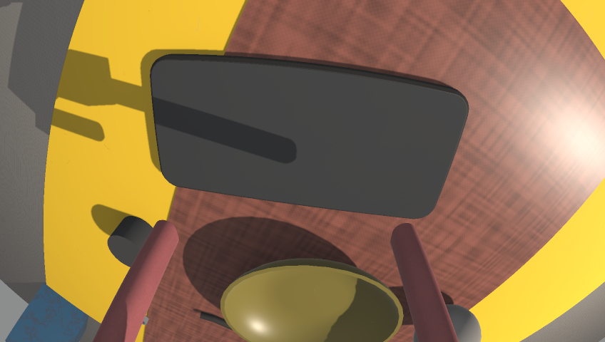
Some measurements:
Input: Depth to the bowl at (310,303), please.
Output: The depth is 22.3 cm.
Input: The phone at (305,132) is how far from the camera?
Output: 14.6 cm, roughly.
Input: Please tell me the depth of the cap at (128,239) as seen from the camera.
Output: 18.3 cm, roughly.
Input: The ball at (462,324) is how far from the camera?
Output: That's 18.3 cm.
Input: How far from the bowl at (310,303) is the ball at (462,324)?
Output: The distance is about 11.8 cm.
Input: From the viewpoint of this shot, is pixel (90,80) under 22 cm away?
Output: yep
